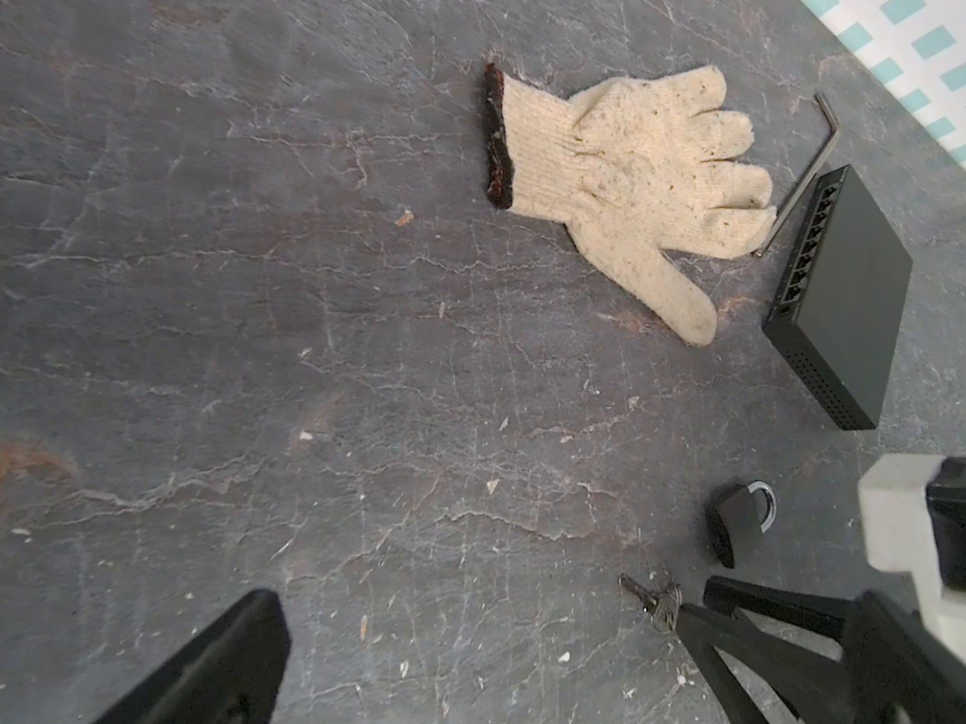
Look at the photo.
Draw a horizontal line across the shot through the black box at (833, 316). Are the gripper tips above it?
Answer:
no
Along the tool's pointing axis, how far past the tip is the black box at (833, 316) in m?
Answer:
0.265 m
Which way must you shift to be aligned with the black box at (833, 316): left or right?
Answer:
right
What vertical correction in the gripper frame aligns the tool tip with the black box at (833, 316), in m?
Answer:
down by 0.085 m
